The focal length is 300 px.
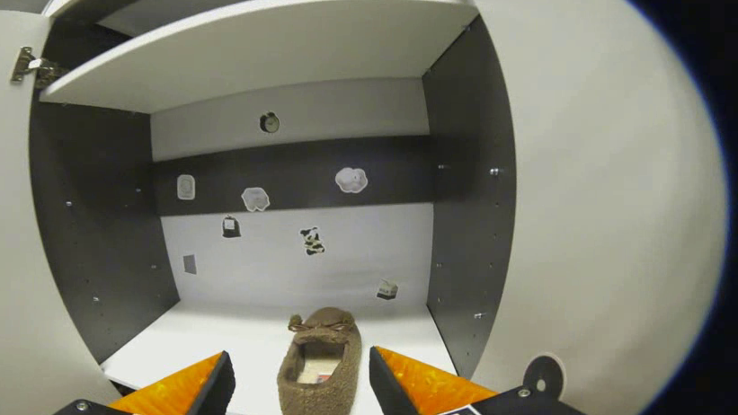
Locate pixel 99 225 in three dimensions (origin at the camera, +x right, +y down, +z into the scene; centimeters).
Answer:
(-37.3, 2.4, 26.8)

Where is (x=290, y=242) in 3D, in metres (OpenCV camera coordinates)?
(-0.134, 0.070, 0.476)

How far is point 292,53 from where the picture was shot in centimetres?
26.6

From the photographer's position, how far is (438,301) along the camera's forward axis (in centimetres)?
44.4

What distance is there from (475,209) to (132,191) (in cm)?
50.4

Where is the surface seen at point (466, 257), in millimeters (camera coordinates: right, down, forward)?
(120, 65, 329)

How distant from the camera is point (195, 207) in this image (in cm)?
44.1

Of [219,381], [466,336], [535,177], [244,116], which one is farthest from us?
[244,116]

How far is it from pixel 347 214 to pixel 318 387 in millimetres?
318

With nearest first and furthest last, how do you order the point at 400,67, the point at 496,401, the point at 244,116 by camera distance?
the point at 496,401 < the point at 400,67 < the point at 244,116

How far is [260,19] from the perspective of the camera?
171 millimetres

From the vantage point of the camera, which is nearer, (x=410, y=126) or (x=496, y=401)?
(x=496, y=401)

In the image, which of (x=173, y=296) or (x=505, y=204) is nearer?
(x=505, y=204)

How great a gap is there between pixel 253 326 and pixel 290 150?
0.35 meters

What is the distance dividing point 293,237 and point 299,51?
13.23 inches

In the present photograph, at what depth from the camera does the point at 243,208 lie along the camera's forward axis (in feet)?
1.49

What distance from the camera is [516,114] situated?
0.17 m

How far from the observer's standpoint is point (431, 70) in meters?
0.36

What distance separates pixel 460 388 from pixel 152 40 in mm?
334

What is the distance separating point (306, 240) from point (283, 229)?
4.6cm

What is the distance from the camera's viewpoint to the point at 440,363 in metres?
0.34

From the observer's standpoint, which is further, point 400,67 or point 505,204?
point 400,67

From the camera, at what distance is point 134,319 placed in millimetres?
316
